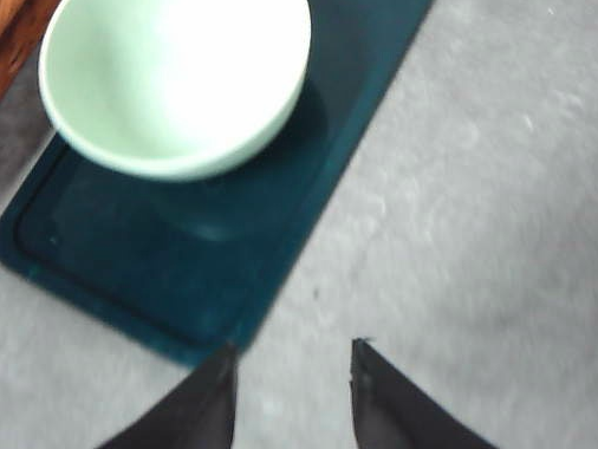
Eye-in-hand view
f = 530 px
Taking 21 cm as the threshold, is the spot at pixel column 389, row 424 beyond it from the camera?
No.
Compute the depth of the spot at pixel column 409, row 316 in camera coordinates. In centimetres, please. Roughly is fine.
26 cm.
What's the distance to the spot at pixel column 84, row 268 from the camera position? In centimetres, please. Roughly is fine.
29 cm.
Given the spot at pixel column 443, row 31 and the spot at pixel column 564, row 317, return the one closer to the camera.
The spot at pixel column 564, row 317.
